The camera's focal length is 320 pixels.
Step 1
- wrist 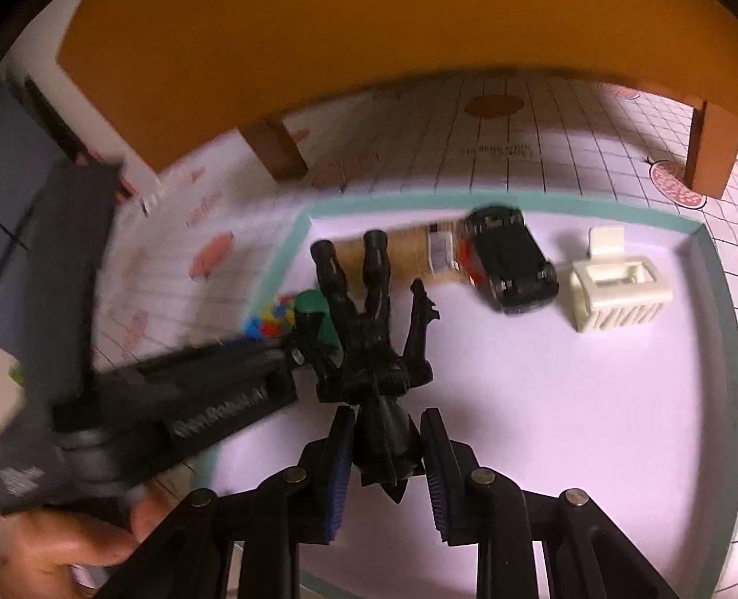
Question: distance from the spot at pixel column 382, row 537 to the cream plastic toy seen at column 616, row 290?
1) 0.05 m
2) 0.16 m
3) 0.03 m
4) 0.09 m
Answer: 2

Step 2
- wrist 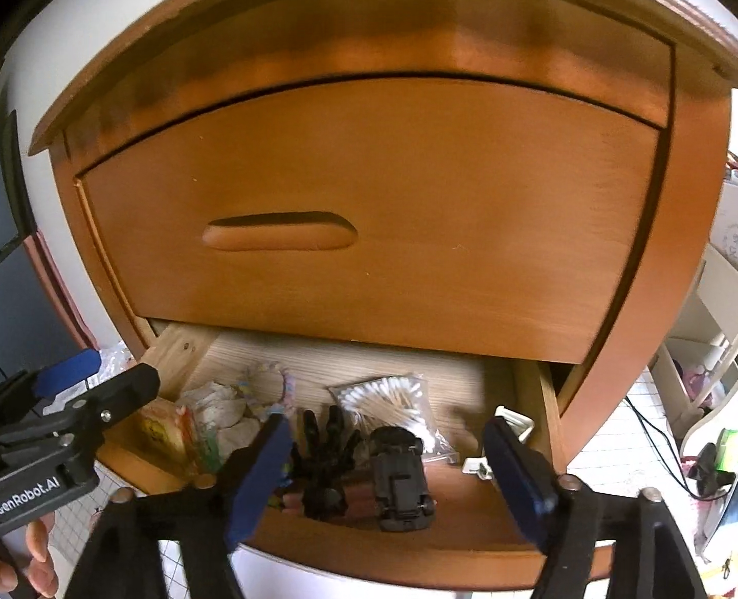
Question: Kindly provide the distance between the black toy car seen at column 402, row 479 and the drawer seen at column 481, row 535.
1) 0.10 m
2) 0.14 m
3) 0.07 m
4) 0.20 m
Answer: 3

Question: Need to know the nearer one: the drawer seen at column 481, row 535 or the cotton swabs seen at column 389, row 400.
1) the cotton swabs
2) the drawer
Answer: 2

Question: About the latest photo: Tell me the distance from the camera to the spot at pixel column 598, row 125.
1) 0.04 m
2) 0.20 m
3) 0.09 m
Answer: 3

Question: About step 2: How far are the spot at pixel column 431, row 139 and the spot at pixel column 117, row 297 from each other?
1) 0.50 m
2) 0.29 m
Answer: 2

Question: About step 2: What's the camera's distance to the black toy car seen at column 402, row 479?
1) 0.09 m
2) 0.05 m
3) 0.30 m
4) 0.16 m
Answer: 4

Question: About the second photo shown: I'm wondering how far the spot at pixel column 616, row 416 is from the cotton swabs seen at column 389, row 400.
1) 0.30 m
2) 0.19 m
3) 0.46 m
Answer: 3

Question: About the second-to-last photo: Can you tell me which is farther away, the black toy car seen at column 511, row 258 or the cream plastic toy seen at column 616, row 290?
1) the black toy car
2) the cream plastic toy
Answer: 1

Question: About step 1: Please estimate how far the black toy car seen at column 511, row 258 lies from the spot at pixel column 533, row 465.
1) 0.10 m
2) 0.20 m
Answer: 1

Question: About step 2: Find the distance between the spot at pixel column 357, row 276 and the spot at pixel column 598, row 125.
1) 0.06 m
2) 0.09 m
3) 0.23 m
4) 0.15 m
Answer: 4

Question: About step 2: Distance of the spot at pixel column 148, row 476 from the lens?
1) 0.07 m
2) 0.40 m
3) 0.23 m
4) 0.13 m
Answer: 4

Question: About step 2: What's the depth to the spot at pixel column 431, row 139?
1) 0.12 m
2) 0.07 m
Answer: 1

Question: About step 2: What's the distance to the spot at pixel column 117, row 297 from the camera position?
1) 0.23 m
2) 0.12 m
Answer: 1

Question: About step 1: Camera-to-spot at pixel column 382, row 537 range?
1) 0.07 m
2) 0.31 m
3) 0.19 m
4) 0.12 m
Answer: 4

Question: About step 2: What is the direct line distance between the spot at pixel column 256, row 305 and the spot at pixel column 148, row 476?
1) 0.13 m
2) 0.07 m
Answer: 1

